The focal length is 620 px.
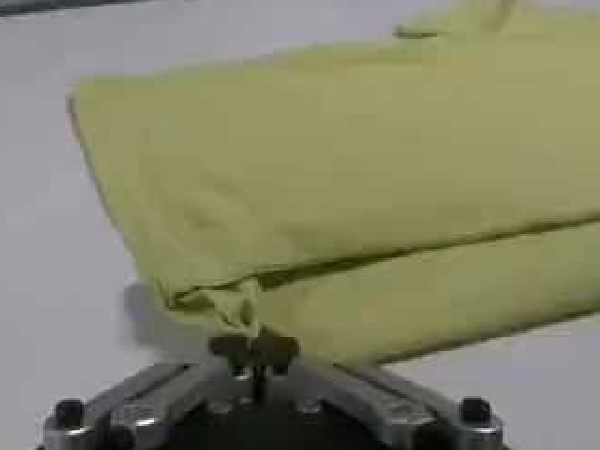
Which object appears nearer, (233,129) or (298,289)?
(298,289)

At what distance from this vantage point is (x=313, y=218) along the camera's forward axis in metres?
0.302

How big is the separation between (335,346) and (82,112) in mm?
248

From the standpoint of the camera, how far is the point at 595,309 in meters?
0.272

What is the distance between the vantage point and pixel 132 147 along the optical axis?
354 mm

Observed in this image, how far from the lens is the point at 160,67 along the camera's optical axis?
471 mm

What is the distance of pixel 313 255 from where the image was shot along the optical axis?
280mm

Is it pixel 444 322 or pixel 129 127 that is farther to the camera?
pixel 129 127

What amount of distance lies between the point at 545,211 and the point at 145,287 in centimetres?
19.5

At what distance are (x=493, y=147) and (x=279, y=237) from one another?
149 mm

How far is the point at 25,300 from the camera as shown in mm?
250

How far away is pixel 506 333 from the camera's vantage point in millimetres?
256

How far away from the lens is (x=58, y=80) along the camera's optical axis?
449 millimetres

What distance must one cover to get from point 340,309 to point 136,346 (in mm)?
83

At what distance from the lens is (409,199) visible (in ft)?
1.041

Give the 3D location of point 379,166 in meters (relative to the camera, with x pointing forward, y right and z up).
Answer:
(0.343, 0.042, 0.032)

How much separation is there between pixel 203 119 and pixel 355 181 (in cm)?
11.3

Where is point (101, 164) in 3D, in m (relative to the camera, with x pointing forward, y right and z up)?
(0.338, -0.114, 0.034)

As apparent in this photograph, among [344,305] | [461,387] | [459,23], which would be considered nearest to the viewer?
[461,387]

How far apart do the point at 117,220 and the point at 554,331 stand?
0.643ft

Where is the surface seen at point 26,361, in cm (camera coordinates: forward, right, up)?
(22.4, -10.4, -5.2)

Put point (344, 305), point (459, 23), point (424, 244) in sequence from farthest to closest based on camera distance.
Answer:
point (459, 23) > point (424, 244) > point (344, 305)

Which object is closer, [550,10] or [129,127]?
[129,127]
